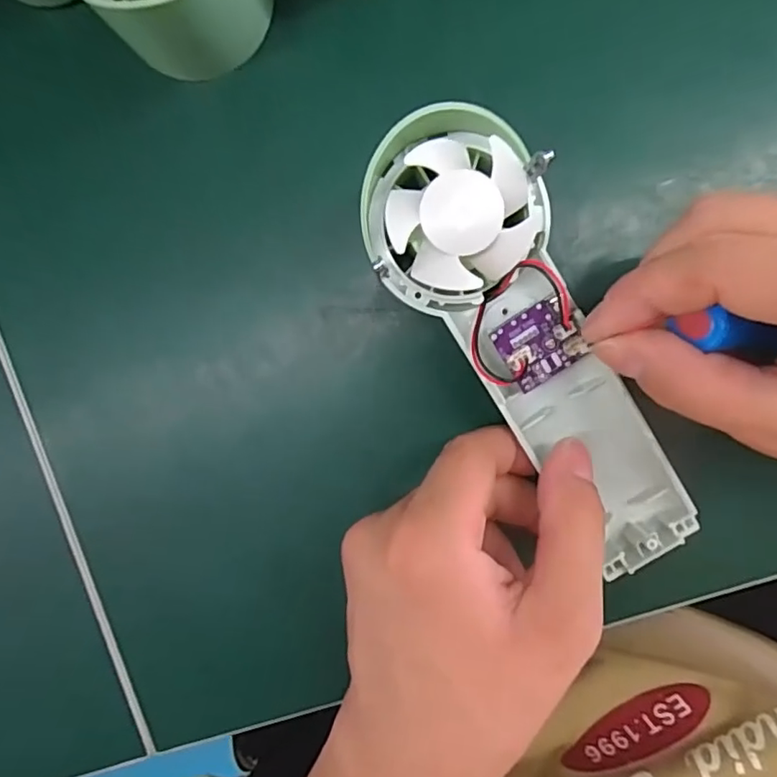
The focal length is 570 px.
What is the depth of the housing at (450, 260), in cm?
20.0
